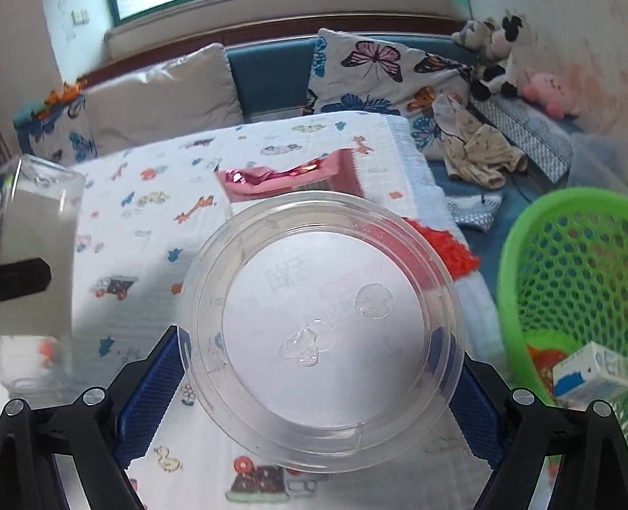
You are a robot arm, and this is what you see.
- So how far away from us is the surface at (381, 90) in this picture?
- Estimated at 953mm.
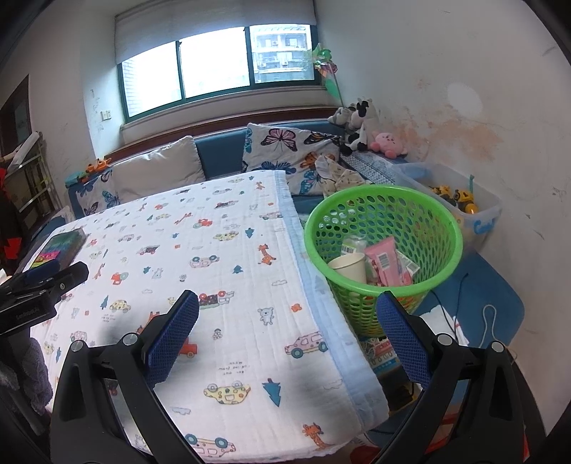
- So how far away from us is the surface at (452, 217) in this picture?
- Estimated at 305mm.
